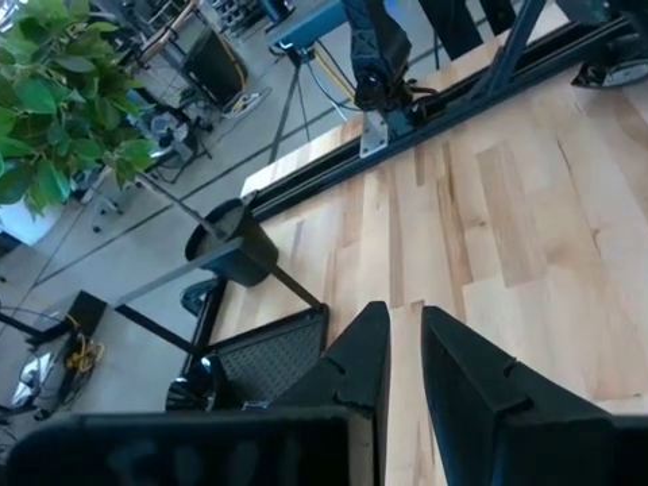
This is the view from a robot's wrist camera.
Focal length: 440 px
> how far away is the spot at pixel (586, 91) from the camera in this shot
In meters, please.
Around 0.494 m
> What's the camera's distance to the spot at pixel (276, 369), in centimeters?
Around 54.1 cm
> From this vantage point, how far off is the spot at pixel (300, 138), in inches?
Around 121.1 in
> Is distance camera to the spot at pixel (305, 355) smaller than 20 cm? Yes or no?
No
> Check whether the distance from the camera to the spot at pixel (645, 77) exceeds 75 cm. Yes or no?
No
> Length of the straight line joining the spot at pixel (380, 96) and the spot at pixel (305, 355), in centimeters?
Around 35.3 cm
